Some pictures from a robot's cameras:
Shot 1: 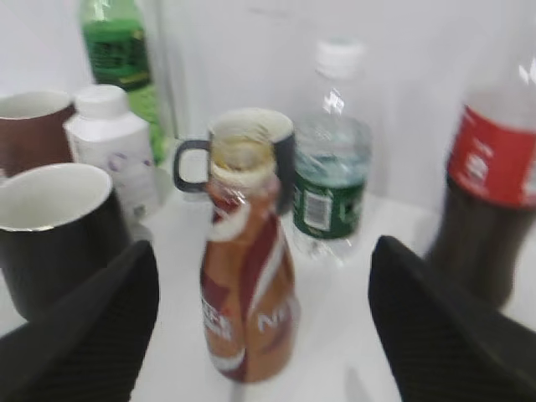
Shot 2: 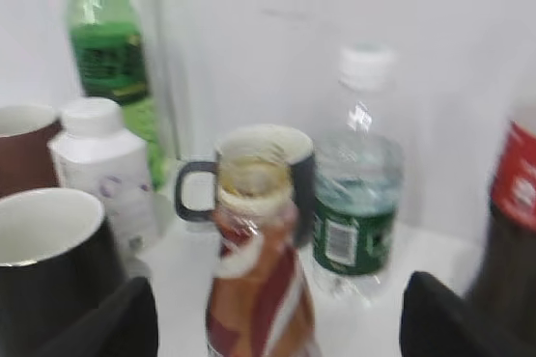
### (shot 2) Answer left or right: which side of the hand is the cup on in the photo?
left

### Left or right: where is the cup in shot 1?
left

